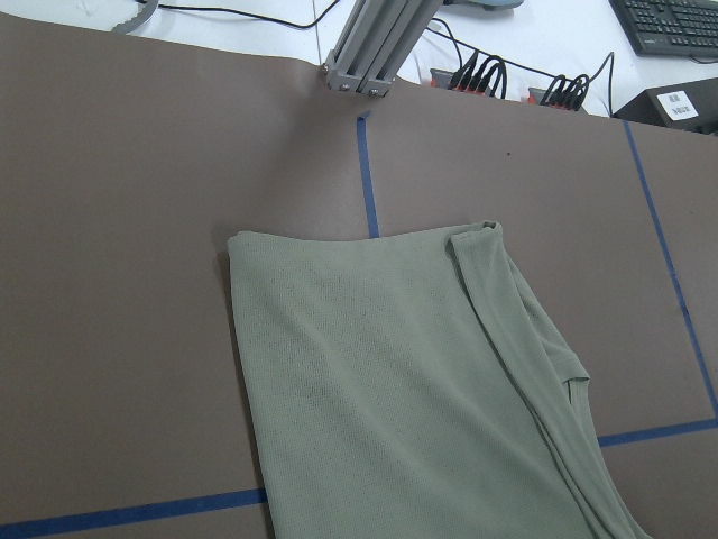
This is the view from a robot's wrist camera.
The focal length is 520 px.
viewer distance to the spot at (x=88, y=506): 0.339 m
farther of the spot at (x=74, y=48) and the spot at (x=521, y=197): the spot at (x=521, y=197)
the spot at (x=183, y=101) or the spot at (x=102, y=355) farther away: the spot at (x=183, y=101)
